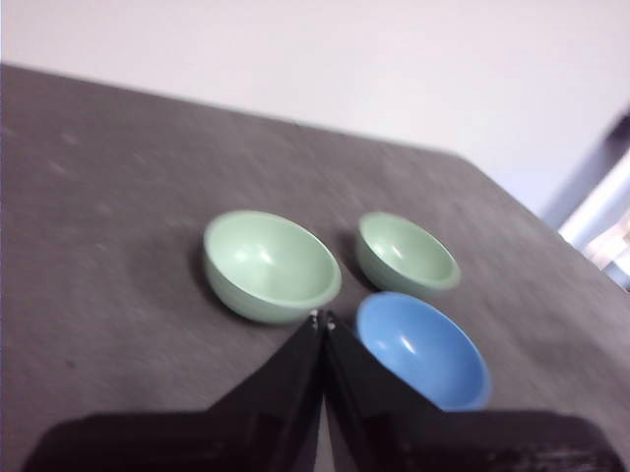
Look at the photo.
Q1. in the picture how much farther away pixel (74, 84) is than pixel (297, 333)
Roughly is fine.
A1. Looks like 0.55 meters.

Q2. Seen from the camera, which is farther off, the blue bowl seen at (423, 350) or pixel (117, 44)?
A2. I think pixel (117, 44).

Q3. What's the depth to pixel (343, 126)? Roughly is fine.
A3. I'd estimate 0.99 meters.

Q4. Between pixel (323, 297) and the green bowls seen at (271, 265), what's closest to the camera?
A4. The closer one is pixel (323, 297).

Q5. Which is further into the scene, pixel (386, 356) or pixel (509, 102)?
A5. Pixel (509, 102).

